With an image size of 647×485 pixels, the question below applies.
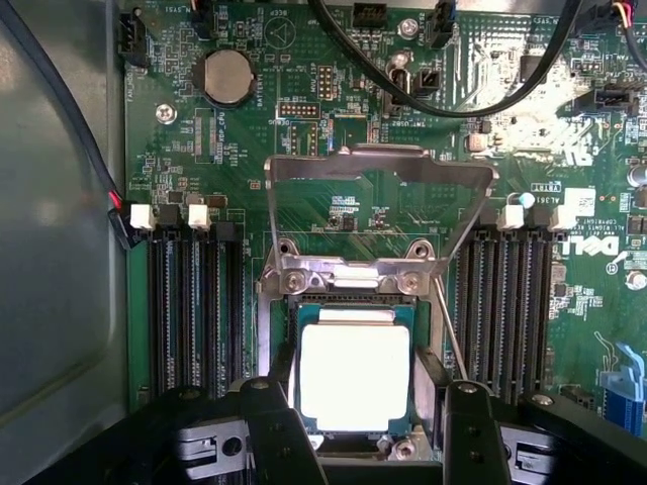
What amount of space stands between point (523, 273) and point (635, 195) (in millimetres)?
59

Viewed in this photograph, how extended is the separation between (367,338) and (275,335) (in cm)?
4.2

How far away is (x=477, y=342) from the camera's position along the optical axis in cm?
16.4

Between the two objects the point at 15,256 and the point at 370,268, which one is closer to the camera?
the point at 15,256

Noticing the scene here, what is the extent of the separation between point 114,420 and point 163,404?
8.2 cm

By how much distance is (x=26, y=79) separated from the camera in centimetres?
10.5

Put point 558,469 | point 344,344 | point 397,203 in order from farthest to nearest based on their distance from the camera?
point 397,203 → point 344,344 → point 558,469

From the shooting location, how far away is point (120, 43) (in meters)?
0.144

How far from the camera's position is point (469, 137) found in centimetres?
16.0

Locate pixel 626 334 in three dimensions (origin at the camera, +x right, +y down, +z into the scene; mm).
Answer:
(131, 38, 170)

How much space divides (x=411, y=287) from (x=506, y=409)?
0.210 ft

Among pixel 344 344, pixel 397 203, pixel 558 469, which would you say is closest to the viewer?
pixel 558 469

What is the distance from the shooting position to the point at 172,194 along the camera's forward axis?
0.519 feet

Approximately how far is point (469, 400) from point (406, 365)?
43mm

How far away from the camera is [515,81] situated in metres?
0.160

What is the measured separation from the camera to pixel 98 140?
0.143 metres

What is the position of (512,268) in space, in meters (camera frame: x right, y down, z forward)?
(0.077, 0.009, 0.161)

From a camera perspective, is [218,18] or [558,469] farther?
[218,18]

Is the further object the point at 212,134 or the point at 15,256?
the point at 212,134

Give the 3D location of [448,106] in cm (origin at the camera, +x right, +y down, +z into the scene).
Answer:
(5.1, -5.7, 16.0)

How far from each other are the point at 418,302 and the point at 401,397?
0.040 m

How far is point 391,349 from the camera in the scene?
0.140m

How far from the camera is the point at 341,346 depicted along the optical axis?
0.140 meters
